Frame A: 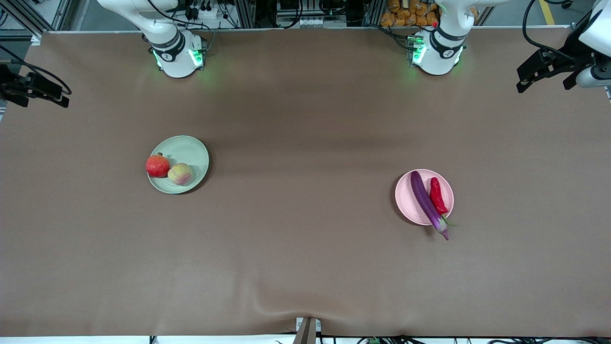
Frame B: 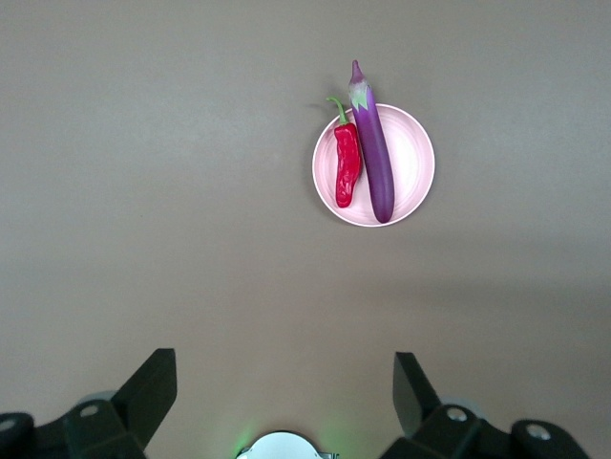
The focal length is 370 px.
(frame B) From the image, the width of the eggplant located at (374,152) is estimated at 1.6 inches.
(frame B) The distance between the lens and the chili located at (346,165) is 23.5 inches.
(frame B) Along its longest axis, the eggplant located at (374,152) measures 10.1 inches.
